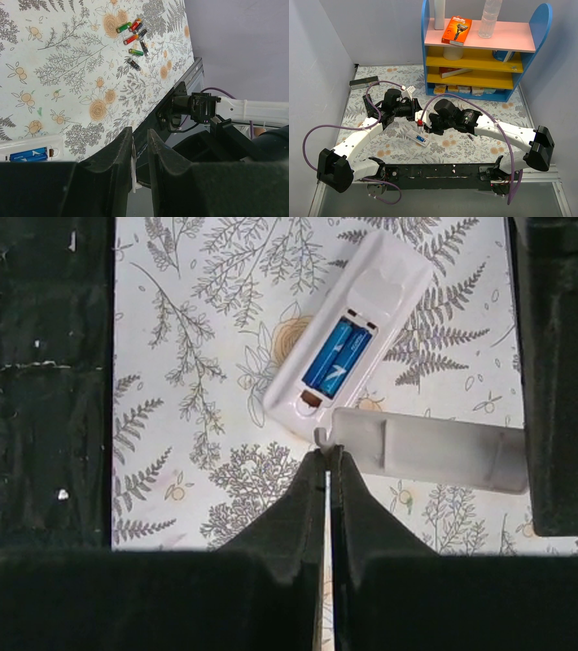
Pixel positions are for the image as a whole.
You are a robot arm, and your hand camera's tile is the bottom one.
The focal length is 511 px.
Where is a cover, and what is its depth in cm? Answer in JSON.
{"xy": [433, 446], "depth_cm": 14.2}
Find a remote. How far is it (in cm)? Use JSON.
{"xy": [349, 333], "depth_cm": 29.8}
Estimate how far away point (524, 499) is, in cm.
33.3
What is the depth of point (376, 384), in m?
0.321
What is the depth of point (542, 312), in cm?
8.0
